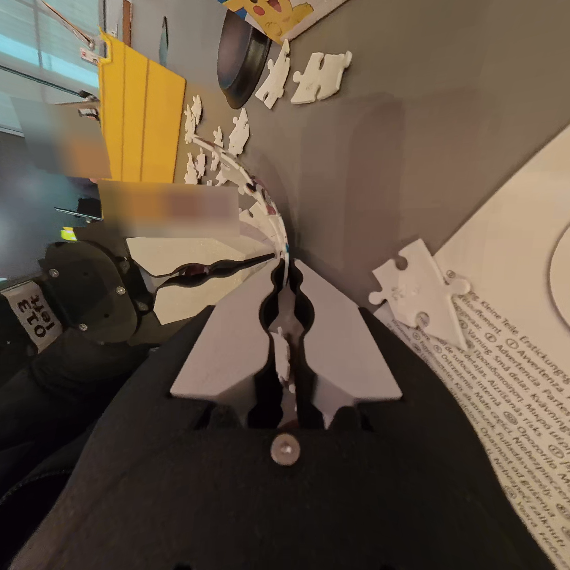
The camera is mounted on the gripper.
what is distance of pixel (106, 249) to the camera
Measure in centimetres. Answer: 15.3
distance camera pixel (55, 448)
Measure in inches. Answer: 11.4
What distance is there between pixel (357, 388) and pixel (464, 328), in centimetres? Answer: 4.5
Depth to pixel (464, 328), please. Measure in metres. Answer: 0.081
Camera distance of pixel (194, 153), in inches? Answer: 13.0
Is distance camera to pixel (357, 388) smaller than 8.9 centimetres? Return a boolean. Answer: True
